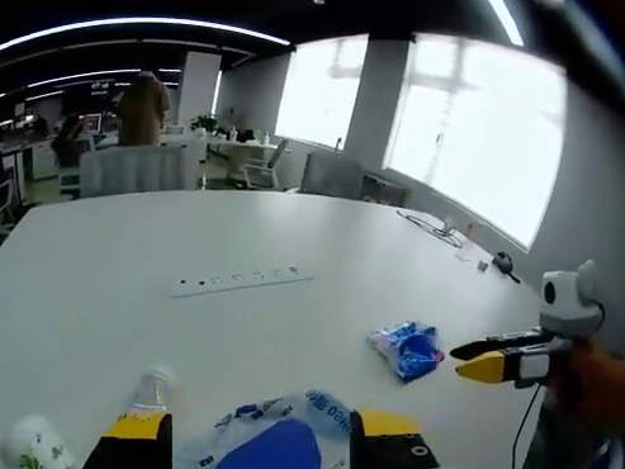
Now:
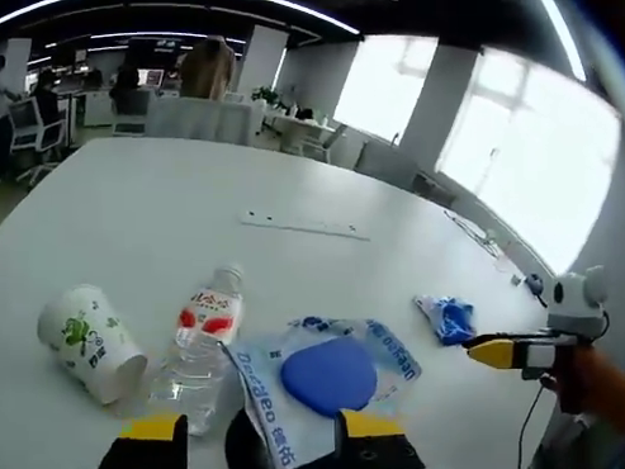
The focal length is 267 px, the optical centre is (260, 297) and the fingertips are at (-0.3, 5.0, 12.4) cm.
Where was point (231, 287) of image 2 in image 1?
[155, 396]
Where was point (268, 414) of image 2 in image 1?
out of view
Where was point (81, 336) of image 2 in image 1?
out of view
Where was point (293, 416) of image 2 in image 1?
out of view
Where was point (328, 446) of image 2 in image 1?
out of view
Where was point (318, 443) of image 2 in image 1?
out of view
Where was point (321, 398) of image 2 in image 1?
out of view
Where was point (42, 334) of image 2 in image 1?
[5, 460]
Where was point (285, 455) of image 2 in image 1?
out of view
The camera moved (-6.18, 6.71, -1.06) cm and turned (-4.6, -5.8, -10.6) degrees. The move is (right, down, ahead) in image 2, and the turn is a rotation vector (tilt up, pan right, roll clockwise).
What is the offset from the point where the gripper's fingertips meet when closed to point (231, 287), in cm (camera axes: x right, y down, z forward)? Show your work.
Match in image 1: (155, 396)
Lens distortion: too large to triangulate
Estimated depth ≈ 25.9 cm
Right of the camera = (x - centre x) × depth / focal length = (231 - 260) × 25.9 / 267 = -2.8 cm
Down from the camera = (y - centre y) × depth / focal length = (287 - 297) × 25.9 / 267 = -1.0 cm
Offset = (right, down, depth) - fingertips = (-2.8, -1.0, 25.9) - (-0.3, 5.0, 12.4) = (-2.5, -6.0, 13.5) cm
Between the fingers? no
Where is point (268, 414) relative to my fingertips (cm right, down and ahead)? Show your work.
Match in image 1: out of view, so can't triangulate
Estimated depth ≈ 17.1 cm
Right of the camera ≈ 0.5 cm
Down from the camera ≈ 8.0 cm
Offset = (right, down, depth) - fingertips = (0.5, 8.0, 17.1) - (-0.3, 5.0, 12.4) = (0.8, 3.0, 4.7) cm
Between the fingers? no
